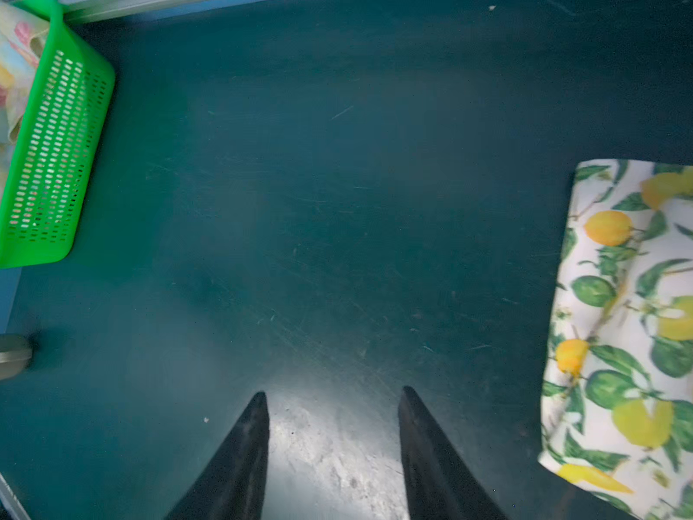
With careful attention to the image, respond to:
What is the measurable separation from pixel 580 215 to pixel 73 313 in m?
0.615

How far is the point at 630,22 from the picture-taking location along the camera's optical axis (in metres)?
0.206

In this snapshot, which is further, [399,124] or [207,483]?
[399,124]

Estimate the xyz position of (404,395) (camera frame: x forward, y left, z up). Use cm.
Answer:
(9.6, -1.8, -4.0)

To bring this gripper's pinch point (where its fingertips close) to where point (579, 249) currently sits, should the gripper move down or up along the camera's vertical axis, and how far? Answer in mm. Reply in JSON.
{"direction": "up", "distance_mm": 52}

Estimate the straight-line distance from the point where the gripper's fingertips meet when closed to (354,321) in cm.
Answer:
16.4

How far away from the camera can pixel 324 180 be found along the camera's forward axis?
282 mm

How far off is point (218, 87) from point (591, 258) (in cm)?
40.5

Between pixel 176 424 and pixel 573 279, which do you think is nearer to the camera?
pixel 573 279

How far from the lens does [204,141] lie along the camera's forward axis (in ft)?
1.138

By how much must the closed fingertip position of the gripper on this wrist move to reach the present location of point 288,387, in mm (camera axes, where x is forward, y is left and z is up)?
(181, 48, -67)

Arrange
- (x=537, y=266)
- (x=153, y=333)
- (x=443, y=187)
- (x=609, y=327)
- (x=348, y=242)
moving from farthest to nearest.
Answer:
(x=153, y=333) > (x=348, y=242) > (x=443, y=187) > (x=537, y=266) > (x=609, y=327)

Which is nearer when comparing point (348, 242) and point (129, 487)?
point (348, 242)

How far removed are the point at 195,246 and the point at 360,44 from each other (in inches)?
10.79

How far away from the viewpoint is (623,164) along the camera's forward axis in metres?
0.191

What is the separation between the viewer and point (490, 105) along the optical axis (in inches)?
9.22

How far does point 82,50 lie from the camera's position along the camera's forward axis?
1.188 ft

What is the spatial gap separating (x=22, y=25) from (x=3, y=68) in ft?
0.351

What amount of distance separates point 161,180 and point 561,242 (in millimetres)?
439

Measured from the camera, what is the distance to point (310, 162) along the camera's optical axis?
289mm

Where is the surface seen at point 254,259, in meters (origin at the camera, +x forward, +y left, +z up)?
(0.304, 0.099, 0.001)

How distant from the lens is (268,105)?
314 mm

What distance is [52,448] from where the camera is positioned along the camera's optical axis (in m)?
0.405

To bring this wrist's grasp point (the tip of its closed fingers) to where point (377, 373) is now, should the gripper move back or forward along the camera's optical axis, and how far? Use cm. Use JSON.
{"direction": "forward", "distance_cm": 15.3}

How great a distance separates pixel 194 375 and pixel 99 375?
0.586ft

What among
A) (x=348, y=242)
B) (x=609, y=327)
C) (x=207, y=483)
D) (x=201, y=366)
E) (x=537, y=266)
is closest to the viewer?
(x=207, y=483)

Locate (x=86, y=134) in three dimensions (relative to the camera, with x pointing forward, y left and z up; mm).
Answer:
(396, 388, 175)
